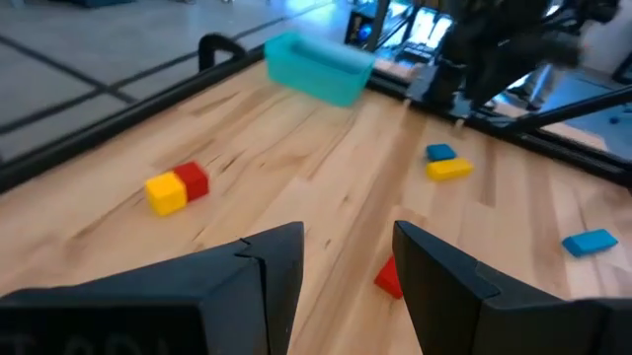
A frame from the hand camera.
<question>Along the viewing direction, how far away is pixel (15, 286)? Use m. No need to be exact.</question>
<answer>approximately 0.26 metres</answer>
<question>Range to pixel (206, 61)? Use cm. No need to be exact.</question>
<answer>approximately 63 centimetres</answer>
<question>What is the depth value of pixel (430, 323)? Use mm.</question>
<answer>approximately 78 millimetres</answer>
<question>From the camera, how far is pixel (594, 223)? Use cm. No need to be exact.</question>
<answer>approximately 47 centimetres</answer>
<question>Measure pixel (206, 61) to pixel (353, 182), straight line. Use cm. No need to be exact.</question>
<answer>approximately 41 centimetres</answer>
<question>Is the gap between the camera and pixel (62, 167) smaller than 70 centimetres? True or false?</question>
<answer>true</answer>
